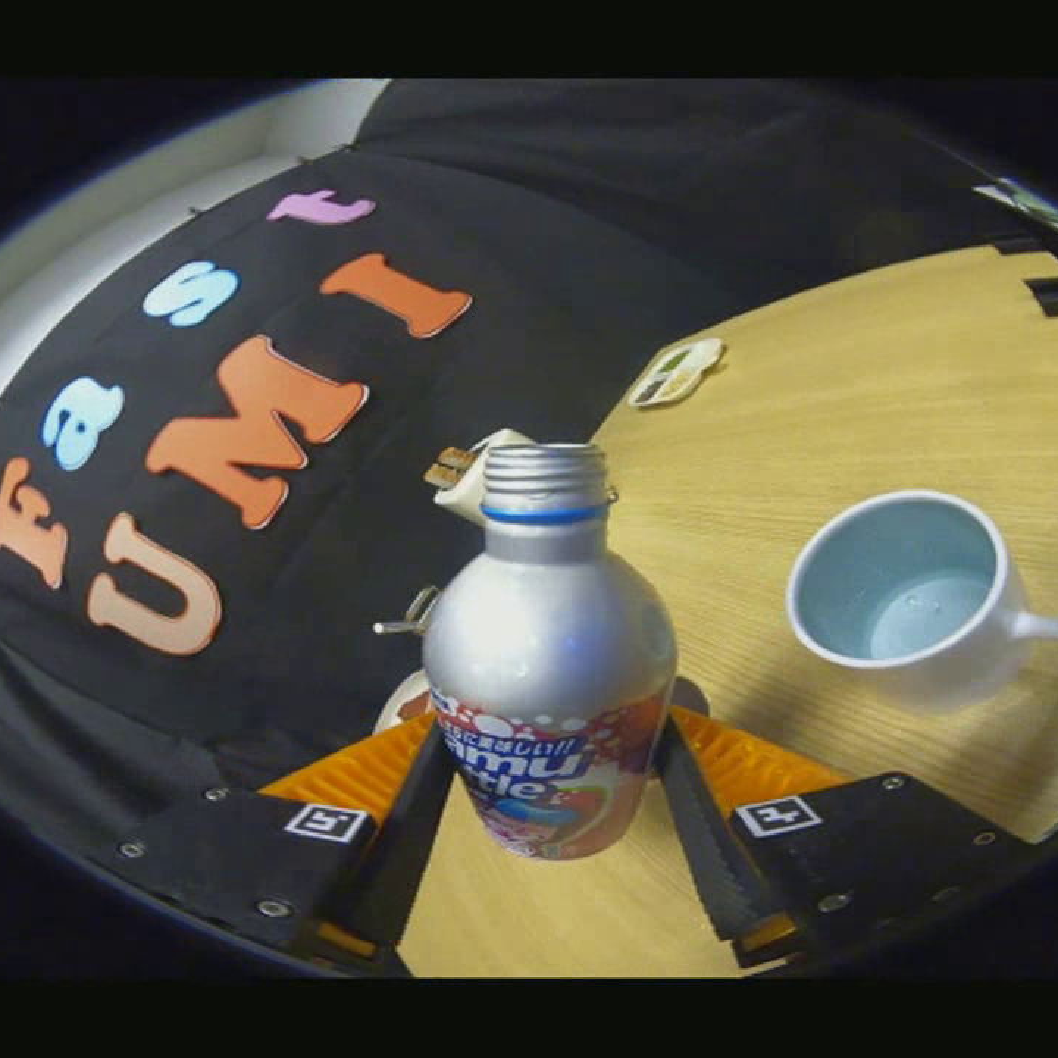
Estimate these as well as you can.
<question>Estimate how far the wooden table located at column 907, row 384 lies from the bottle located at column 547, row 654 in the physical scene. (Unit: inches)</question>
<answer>Estimated: 10.8 in.</answer>
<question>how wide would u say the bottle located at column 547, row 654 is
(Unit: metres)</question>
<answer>Probably around 0.057 m.</answer>
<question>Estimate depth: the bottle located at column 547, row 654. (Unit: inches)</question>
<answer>3.7 in from the camera.</answer>
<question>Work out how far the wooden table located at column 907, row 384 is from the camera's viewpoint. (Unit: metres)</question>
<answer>The wooden table located at column 907, row 384 sits about 0.200 m away.</answer>
